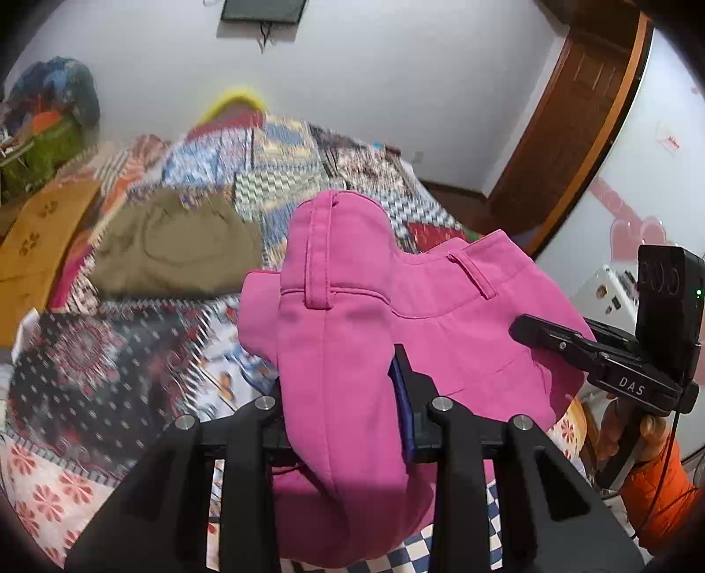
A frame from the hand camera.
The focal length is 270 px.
The olive pants @ (176, 243) — depth? Reply in plain English.
I'd estimate 323 mm.

Guess how far the pink pants @ (352, 308) is from the lens. Reply in plain English.
Approximately 88 mm.

Judging from the image, how far is the olive pants @ (176, 243) from the surface at (161, 187)? Reply in plain English.
Approximately 260 mm.

